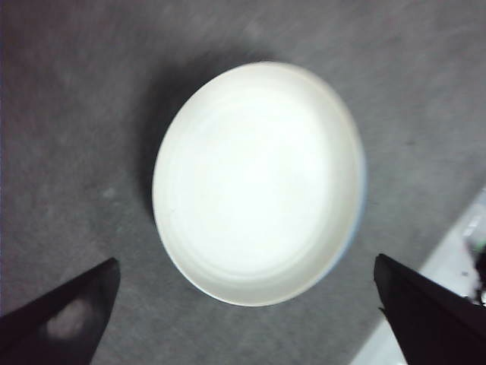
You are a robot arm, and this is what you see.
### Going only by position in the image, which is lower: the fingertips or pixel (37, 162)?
the fingertips

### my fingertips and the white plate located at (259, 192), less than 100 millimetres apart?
no

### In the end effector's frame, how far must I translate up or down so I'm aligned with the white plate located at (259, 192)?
down: 50 millimetres

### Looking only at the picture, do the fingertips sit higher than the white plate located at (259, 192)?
no

